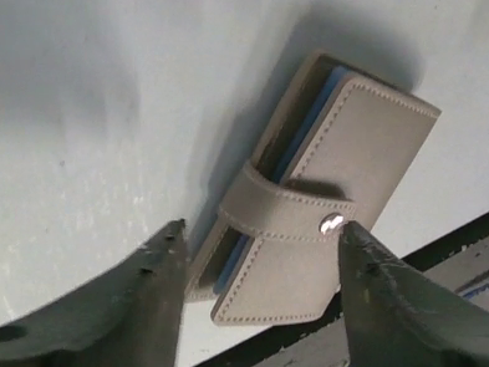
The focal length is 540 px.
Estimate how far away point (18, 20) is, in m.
0.120
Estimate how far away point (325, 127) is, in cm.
17.4
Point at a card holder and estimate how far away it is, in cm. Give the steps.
Pixel: (350, 127)
Edge pixels: (232, 324), (376, 79)
Apparent size = sqrt((376 - 232)^2 + (324 - 79)^2) = 284 px
Real size ≈ 10.3 cm
Distance from the camera = focal length * real size / apparent size = 540 * 10.3 / 284 = 19.6 cm
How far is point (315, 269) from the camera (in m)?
0.211
